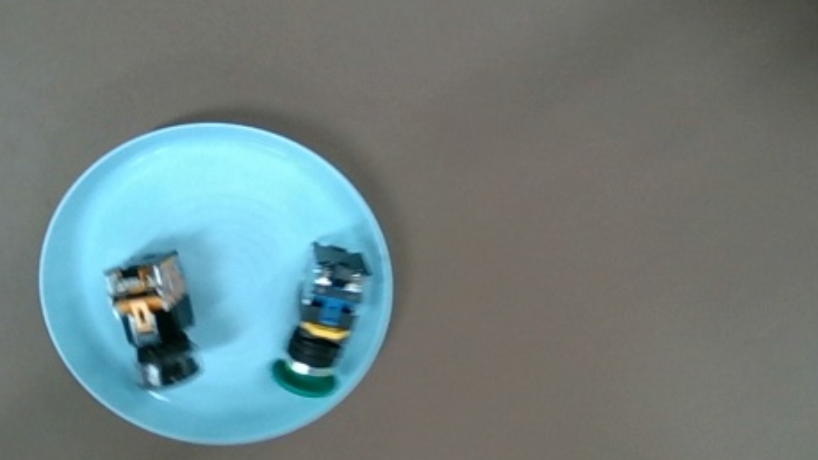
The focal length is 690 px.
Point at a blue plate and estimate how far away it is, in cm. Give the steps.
Location: (234, 198)
Edge pixels: (40, 283), (392, 283)
Apparent span = 392 − 40 = 352 px
Actual span ≈ 18.7 cm
Distance from the camera = focal length × actual span ÷ apparent span = 690 × 18.7 ÷ 352 = 36.7 cm
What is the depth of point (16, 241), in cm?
37.1
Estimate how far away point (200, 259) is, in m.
0.382
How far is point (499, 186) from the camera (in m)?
0.386
